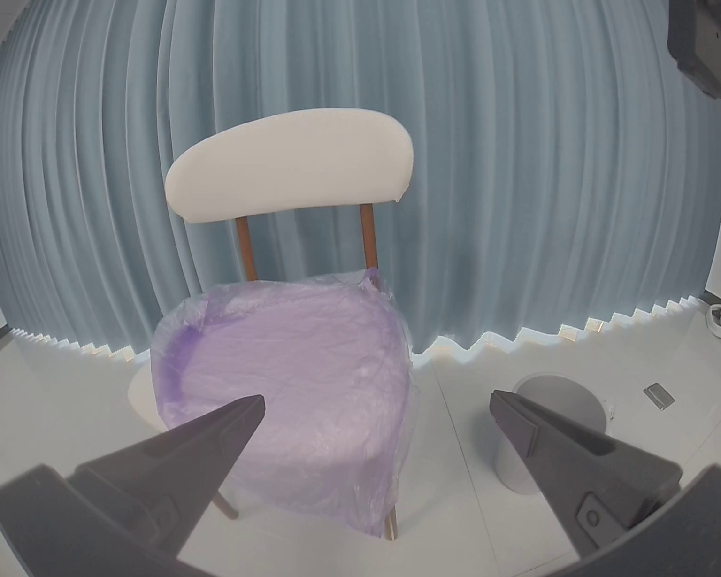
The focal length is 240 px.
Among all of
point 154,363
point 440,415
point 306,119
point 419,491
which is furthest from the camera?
point 440,415

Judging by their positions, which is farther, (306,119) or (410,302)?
(410,302)

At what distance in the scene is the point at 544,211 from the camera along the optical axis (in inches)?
25.04

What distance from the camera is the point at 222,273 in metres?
0.78

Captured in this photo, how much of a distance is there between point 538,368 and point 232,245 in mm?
1152

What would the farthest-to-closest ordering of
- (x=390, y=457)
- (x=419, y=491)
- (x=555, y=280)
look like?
(x=555, y=280) > (x=419, y=491) > (x=390, y=457)

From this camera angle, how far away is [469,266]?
74.0cm

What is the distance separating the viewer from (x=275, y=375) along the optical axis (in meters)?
0.27

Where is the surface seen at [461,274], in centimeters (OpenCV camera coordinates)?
(33.7, -4.6, 77.4)

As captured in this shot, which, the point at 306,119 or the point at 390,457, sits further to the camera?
the point at 306,119

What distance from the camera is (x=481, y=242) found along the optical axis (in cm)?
67.4

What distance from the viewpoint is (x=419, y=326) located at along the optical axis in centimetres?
79.0

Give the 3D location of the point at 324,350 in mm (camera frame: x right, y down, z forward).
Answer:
(-47, 80, 309)

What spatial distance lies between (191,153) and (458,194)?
2.311ft

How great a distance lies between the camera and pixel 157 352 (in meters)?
0.27

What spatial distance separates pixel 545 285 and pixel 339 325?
0.88 m

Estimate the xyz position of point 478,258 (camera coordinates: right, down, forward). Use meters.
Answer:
(0.365, -0.090, 0.699)

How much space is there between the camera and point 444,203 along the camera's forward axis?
26.73 inches

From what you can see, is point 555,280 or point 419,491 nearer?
point 419,491

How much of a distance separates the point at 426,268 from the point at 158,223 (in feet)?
2.89

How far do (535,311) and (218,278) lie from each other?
1224mm

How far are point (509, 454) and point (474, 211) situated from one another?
2.128 feet

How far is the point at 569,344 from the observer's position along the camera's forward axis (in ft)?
2.68
